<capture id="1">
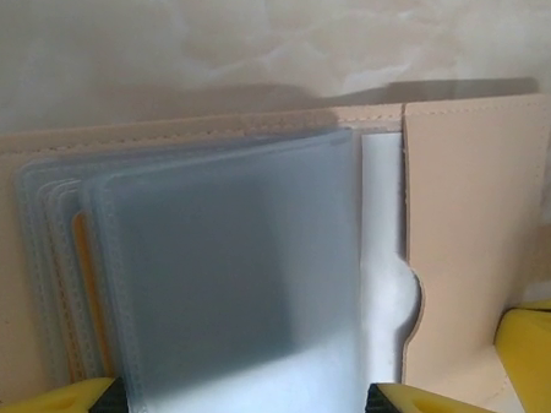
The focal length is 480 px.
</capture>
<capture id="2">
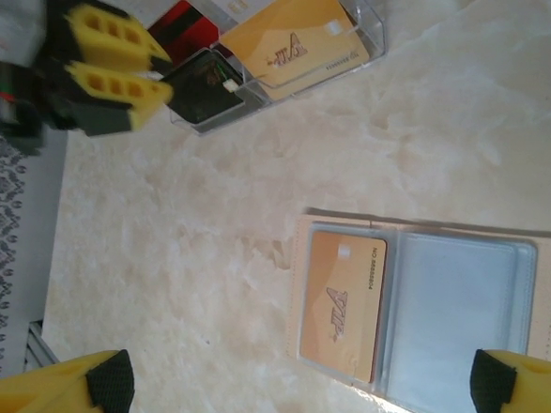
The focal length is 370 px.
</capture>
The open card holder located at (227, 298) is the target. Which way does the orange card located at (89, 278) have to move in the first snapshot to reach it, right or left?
Right

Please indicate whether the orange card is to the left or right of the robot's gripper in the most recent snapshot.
Right

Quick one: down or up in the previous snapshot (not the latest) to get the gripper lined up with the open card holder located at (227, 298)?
Up

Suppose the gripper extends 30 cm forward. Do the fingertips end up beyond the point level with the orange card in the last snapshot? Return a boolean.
True

